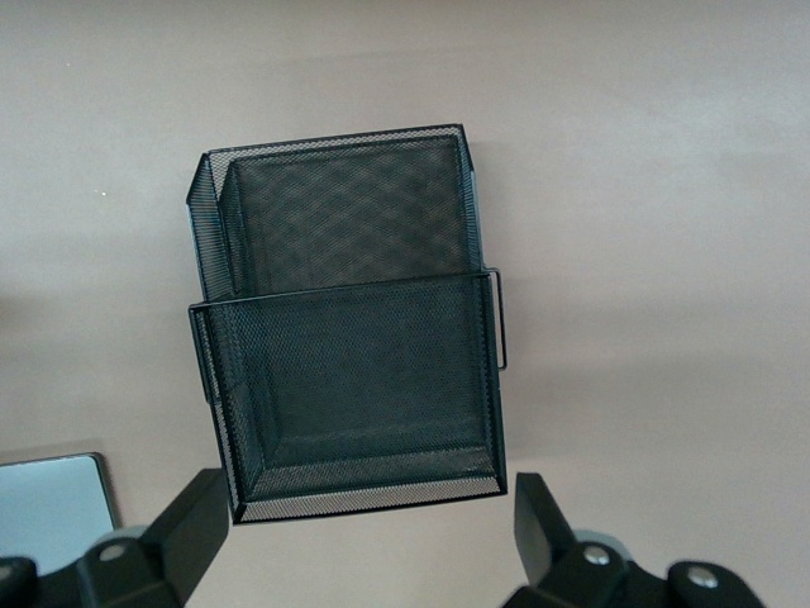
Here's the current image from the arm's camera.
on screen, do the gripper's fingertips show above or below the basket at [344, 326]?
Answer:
Below
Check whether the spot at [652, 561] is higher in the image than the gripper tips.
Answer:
No
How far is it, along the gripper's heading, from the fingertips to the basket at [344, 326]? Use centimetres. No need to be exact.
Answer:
About 39 cm
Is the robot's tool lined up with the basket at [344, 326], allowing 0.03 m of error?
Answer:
No
